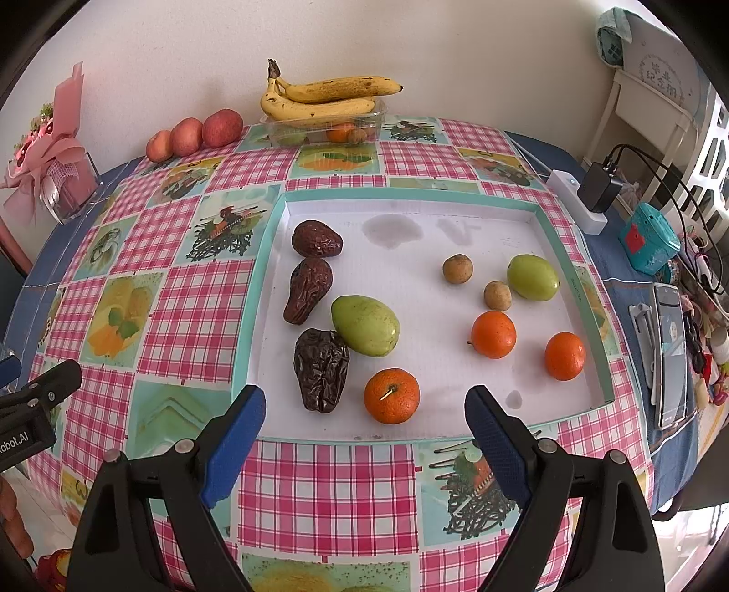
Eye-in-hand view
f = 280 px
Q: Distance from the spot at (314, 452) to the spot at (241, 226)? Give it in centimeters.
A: 23.8
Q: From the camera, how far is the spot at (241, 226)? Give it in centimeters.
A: 27.5
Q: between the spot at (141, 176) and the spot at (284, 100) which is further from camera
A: spot at (141, 176)
